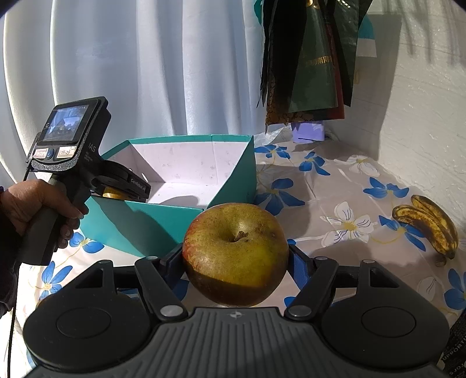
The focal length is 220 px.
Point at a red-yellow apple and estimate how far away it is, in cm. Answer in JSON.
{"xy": [235, 246], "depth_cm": 10.7}
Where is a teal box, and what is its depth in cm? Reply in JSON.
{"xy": [193, 174], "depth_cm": 43.5}
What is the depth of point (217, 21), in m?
0.396
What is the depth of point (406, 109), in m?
0.330
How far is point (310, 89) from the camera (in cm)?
32.5
